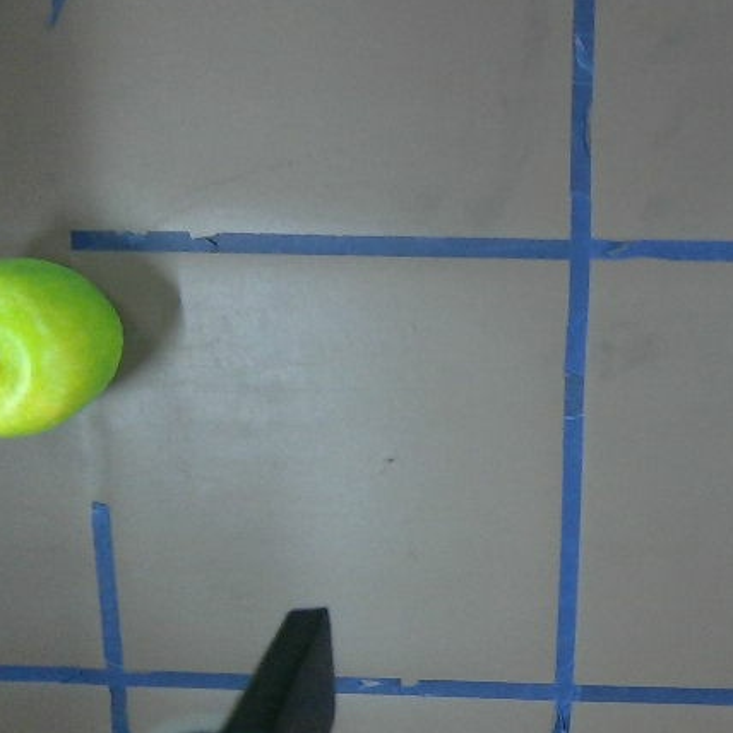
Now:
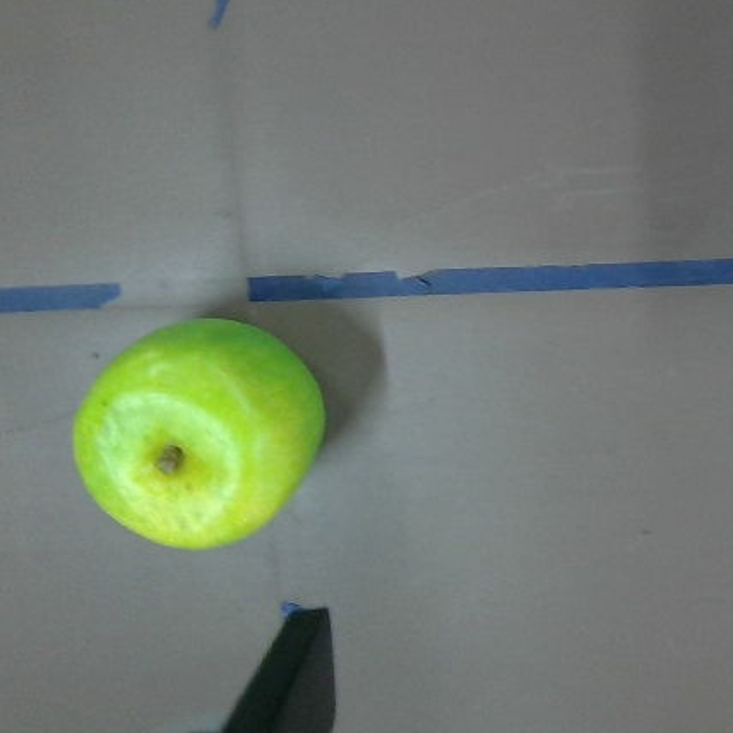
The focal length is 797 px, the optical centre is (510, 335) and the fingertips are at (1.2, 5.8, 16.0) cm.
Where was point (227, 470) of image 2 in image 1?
[19, 372]
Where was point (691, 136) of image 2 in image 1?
[427, 135]
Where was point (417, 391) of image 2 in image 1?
[206, 331]
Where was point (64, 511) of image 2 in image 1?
out of view
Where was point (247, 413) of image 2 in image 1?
[37, 328]
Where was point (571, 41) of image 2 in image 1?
[333, 53]
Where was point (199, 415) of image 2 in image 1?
out of view
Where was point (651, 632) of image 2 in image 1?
[397, 546]
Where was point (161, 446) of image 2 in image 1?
out of view
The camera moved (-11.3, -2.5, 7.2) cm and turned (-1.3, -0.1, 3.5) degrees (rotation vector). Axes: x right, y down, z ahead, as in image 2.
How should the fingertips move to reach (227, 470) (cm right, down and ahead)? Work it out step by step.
In image 1: (19, 372)
Lens distortion: small
Without the rotation = (19, 372) rotated by (1.3, 0.1, -3.5) degrees = (24, 384)
Parallax in x = 24 - 227 = -203 px
Pixels from centre = 24 - 510 = -486 px
Depth = (focal length × move right - pixels from centre × move ahead) / parallax = (797 × (-11.3) - (-486) × 7.2) / (-203) = (-9006.1 - (-3499.2)) / (-203) = -5506.9 / (-203) = 27.1 cm
Right of the camera = (x - centre x) × depth / focal length = (227 - 510) × 27.1 / 797 = -9.6 cm
Down from the camera = (y - centre y) × depth / focal length = (470 - 335) × 27.1 / 797 = 4.6 cm
From the fingertips = (right, down, depth) - fingertips = (-9.6, 4.6, 27.1) - (1.2, 5.8, 16.0) = (-10.8, -1.2, 11.1) cm
Between the fingers? no
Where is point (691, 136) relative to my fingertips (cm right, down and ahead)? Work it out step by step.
In image 1: (427, 135)
Lens distortion: small
Without the rotation = (427, 135) rotated by (1.3, 0.1, -3.5) degrees = (415, 121)
Parallax in x = 415 - 691 = -276 px
Pixels from centre = 415 - 510 = -95 px
Depth = (focal length × move right - pixels from centre × move ahead) / parallax = (797 × (-11.3) - (-95) × 7.2) / (-276) = (-9006.1 - (-684)) / (-276) = -8322.1 / (-276) = 30.2 cm
Right of the camera = (x - centre x) × depth / focal length = (691 - 510) × 30.2 / 797 = 6.9 cm
Down from the camera = (y - centre y) × depth / focal length = (136 - 335) × 30.2 / 797 = -7.5 cm
From the fingertips = (right, down, depth) - fingertips = (6.9, -7.5, 30.2) - (1.2, 5.8, 16.0) = (5.7, -13.3, 14.2) cm
Between the fingers? no
